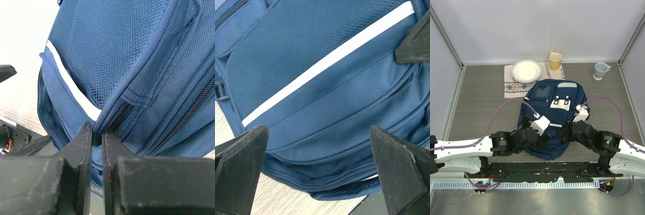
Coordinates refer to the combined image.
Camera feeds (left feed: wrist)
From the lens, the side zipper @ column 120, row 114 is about 125 mm away.
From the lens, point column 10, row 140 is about 455 mm away.
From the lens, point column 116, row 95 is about 116 mm away.
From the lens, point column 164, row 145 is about 158 mm away.
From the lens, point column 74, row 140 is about 104 mm away.
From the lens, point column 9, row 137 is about 455 mm away.
